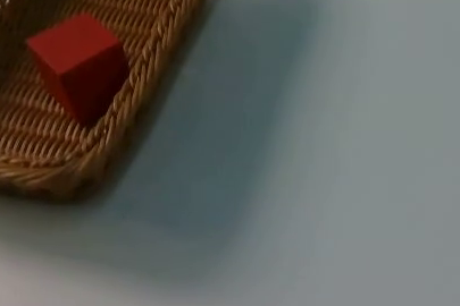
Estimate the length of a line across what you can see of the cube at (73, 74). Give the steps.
True size: about 6.6 cm
Edges: (46, 88), (123, 51)
Size in the image = sqrt((123 - 46)^2 + (88 - 51)^2) = 85 px
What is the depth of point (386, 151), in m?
0.50
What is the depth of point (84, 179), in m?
0.46
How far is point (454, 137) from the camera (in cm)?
50.3
